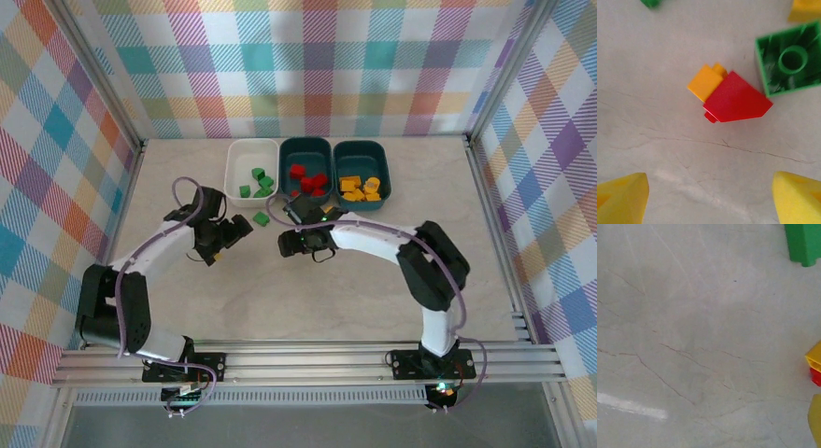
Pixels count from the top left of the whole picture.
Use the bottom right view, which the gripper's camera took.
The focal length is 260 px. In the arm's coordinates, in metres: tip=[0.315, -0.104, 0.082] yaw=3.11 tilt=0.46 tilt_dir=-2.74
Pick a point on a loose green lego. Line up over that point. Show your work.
Loose green lego: at (812, 224)
Spot straight below the gripper: (633, 345)
Error right in the image ≈ 0.106 m
Error up in the image ≈ 0.067 m
Image right, in the arm's axes = (cos(yaw), sin(yaw)) = (cos(3.11), sin(3.11)) = (-1.000, 0.032)
Image up, in the arm's axes = (-sin(yaw), cos(yaw)) = (-0.032, -1.000)
Move = error right × image right + error up × image up = 0.106 × (-1.000, 0.032) + 0.067 × (-0.032, -1.000) = (-0.108, -0.064) m
Target = tip + move = (0.315, -0.104) + (-0.108, -0.064) = (0.207, -0.168) m
Length of the move = √((-0.108)² + (-0.064)²) = 0.126 m
Lined up to begin with (within 0.02 m)? 0.126 ≥ 0.02, so no
